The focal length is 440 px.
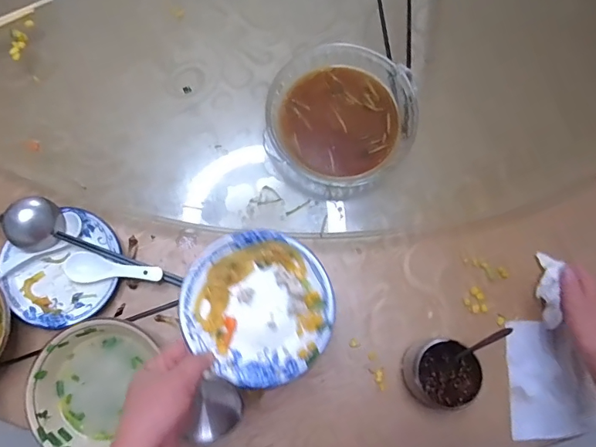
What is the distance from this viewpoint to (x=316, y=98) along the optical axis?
0.598 meters

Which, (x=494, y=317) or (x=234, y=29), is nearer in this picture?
(x=494, y=317)

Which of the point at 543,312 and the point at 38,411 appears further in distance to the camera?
the point at 543,312

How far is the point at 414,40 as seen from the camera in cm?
70.0

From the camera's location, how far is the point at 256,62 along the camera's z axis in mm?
665

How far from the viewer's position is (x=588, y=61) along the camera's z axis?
746 millimetres

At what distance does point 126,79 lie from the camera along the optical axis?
61.6 cm

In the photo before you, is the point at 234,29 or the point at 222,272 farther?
the point at 234,29

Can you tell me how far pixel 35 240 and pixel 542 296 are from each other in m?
0.667

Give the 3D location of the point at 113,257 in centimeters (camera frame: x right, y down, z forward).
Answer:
(-24.1, 4.4, 56.9)

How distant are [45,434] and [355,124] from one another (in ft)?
1.728

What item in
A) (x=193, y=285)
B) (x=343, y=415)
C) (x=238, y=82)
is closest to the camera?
(x=193, y=285)

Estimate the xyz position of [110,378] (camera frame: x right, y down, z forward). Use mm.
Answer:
(-237, 196, 547)

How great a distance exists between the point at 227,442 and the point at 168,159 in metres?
0.378

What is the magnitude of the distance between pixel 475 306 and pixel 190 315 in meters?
0.386

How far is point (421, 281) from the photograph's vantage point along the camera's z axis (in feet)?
2.029

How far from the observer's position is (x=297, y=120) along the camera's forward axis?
0.595 m

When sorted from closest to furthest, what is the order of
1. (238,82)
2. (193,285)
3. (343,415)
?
(193,285) < (343,415) < (238,82)

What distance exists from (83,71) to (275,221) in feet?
1.114

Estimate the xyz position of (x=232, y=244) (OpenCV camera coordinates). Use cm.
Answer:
(-7.0, 2.2, 47.0)

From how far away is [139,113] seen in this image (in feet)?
2.010

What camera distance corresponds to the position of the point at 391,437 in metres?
0.554

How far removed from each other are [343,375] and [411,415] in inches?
3.76
